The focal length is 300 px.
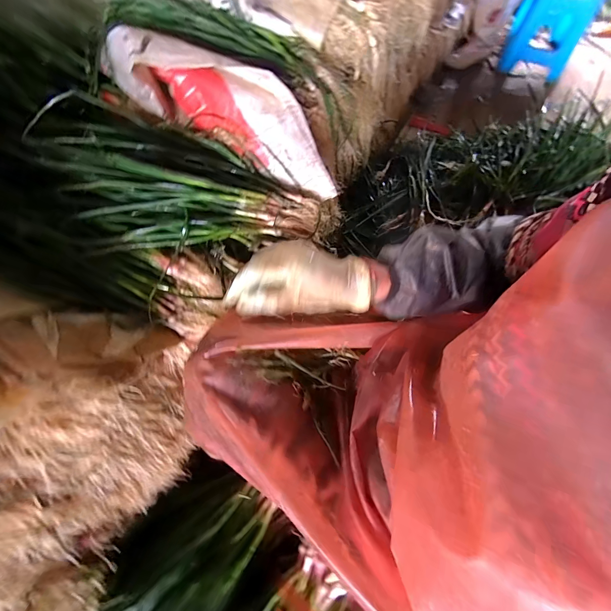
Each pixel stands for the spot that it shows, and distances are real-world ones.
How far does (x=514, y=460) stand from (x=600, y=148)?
859mm

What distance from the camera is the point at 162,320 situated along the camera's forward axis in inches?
20.49

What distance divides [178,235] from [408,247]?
1.230 feet

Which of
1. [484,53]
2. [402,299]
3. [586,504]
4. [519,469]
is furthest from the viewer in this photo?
[484,53]

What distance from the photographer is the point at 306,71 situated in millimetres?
584

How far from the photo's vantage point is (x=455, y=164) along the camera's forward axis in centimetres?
78.3

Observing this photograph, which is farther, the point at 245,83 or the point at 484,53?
the point at 484,53

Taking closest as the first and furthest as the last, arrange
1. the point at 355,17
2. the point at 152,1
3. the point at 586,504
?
the point at 586,504, the point at 152,1, the point at 355,17

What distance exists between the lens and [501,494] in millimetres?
170

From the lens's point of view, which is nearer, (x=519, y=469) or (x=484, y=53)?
(x=519, y=469)

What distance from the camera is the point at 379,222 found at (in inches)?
31.10

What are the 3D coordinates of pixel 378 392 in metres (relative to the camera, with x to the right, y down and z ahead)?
(0.091, 0.108, 0.375)

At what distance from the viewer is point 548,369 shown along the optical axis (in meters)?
0.18

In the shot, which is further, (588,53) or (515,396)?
(588,53)

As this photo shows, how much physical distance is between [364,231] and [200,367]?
1.857 feet

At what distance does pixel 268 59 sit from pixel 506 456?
0.70 metres

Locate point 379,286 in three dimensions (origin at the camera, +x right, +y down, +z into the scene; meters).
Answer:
(0.085, -0.022, 0.342)

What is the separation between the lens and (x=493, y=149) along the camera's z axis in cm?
77.2

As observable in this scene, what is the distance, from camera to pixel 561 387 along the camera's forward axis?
0.17 metres

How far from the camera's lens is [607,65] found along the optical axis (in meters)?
1.54

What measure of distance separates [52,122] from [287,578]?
0.88 metres

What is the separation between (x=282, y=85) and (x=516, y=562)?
63.6 centimetres

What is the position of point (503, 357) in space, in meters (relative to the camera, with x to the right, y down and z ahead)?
(0.132, 0.034, 0.200)
